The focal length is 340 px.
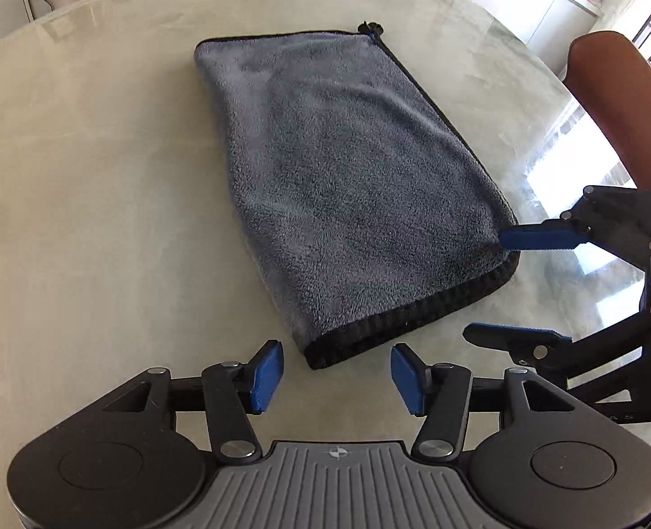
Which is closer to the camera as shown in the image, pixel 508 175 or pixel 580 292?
pixel 580 292

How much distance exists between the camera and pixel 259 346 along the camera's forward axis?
0.542 ft

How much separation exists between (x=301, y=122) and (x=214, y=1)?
292mm

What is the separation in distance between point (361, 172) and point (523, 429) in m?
0.177

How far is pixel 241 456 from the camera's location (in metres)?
0.056

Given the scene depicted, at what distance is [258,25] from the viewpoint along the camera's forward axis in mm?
297

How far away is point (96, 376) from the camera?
0.143m

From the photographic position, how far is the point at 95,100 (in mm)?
224

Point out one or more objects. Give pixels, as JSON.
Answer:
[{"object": "brown leather chair", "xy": [628, 101]}]

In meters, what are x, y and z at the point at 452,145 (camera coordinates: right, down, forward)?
(0.094, -0.089, 0.231)

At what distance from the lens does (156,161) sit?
203 mm

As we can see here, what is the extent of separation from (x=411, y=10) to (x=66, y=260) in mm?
508

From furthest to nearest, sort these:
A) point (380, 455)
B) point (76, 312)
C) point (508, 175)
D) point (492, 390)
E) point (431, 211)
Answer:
point (508, 175) → point (431, 211) → point (76, 312) → point (492, 390) → point (380, 455)

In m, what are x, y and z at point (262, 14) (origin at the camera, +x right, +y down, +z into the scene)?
(-0.075, -0.290, 0.311)

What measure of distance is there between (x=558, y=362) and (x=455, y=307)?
7.4 centimetres

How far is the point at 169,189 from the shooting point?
19.5 centimetres

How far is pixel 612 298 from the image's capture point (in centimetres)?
22.0

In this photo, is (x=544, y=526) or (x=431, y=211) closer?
(x=544, y=526)
